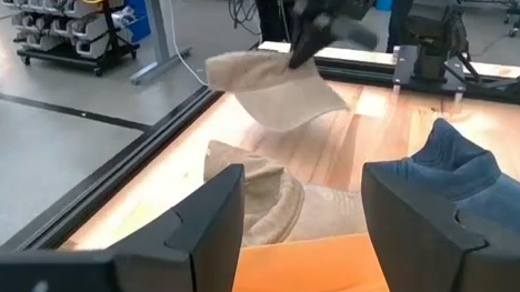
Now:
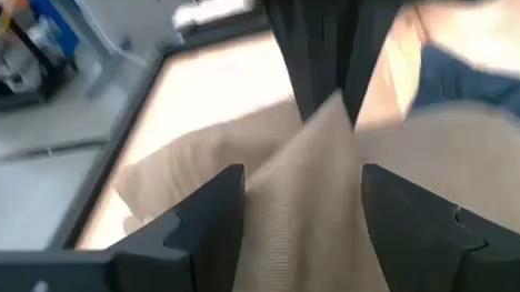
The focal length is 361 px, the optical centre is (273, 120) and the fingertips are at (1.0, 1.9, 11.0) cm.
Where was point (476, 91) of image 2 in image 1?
[460, 151]
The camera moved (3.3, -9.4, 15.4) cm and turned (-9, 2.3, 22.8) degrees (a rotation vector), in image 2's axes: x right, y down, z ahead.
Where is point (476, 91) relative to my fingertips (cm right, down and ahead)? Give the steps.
In image 1: (460, 151)
Lens distortion: small
Without the rotation = (460, 151) rotated by (9, -2.3, -22.8) degrees = (431, 24)
Parallax in y = 24 - 91 = -67 px
Pixels from centre = 24 - 120 = -96 px
Depth = (focal length × move down - pixels from centre × move ahead) / parallax = (361 × (-9.4) - (-96) × 15.4) / (-67) = (-3393.4 - (-1478.4)) / (-67) = -1915 / (-67) = 28.6 cm
Right of the camera ≈ 16.3 cm
Down from the camera ≈ -2.3 cm
Offset = (right, down, depth) - fingertips = (16.3, -2.3, 28.6) - (1.0, 1.9, 11.0) = (15.3, -4.2, 17.6) cm
Would closing now pinch that exact spot? no
